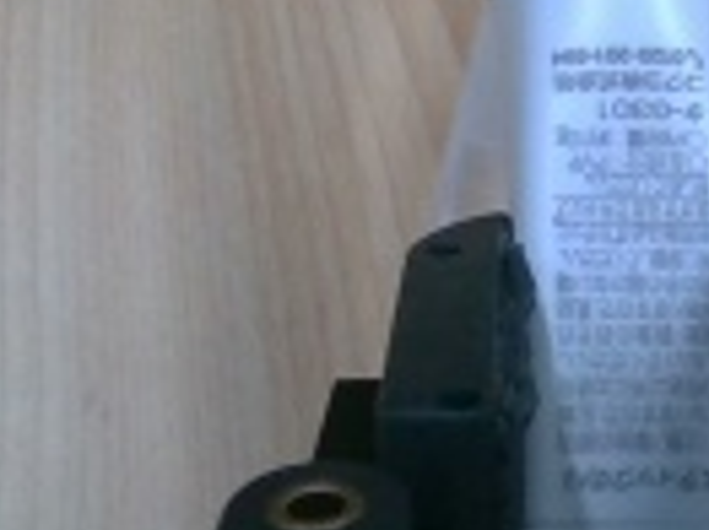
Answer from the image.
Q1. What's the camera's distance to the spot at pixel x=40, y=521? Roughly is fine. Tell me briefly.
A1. The camera is 162 mm from the spot at pixel x=40, y=521.

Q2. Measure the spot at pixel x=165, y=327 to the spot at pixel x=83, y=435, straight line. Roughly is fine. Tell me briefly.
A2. Around 18 mm, point to point.

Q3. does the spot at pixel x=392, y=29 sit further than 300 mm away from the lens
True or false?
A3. false

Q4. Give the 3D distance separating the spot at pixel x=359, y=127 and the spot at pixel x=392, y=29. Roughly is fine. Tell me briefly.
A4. Roughly 19 mm in a straight line.

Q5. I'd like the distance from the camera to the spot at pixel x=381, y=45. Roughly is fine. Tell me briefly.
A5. It's roughly 191 mm from the lens.

